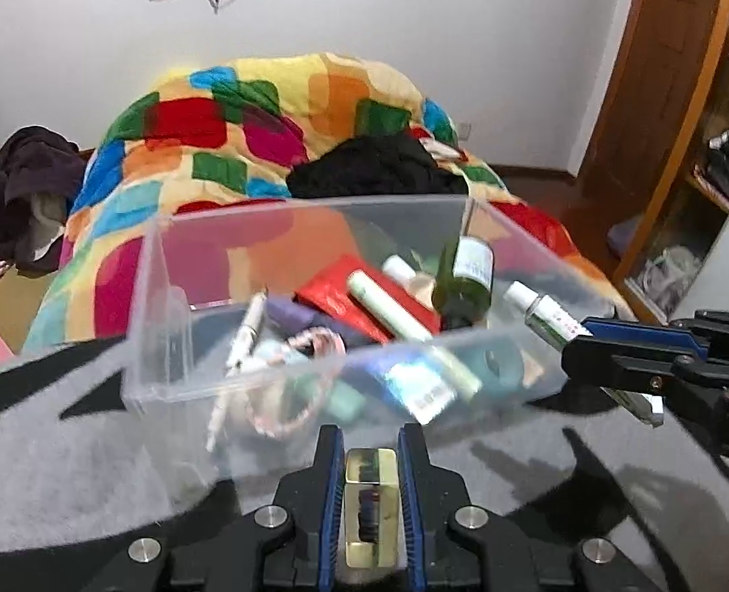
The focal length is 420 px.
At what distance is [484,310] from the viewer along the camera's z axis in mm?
271

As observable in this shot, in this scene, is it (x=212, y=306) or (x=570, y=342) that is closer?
(x=570, y=342)

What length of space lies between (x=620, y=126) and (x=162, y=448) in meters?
2.51

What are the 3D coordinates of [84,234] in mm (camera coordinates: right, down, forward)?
(-453, -110, 560)

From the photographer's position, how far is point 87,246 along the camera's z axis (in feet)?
1.58

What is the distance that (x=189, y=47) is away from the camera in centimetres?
129.7

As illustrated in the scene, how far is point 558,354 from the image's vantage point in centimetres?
22.5

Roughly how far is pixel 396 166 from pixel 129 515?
702mm

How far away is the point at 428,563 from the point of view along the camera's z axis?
65 mm

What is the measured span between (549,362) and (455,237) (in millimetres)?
155

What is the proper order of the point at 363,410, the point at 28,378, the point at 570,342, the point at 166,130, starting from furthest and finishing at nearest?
the point at 166,130 → the point at 28,378 → the point at 363,410 → the point at 570,342

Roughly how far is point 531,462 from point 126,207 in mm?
609

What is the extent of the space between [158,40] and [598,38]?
2199 mm

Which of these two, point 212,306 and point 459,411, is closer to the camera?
point 459,411

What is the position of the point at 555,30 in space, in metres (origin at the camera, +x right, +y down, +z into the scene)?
(0.970, -1.413, 1.675)

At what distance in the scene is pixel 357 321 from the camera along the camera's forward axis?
262mm

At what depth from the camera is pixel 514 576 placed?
56mm

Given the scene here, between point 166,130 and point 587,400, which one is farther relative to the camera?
point 166,130

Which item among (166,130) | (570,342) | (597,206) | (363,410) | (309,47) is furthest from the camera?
(597,206)

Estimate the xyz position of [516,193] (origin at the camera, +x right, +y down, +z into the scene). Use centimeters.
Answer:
(81.3, -56.9, 210.4)

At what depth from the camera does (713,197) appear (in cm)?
102.8

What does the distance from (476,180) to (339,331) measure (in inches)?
26.09

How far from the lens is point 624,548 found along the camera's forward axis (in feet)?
0.52
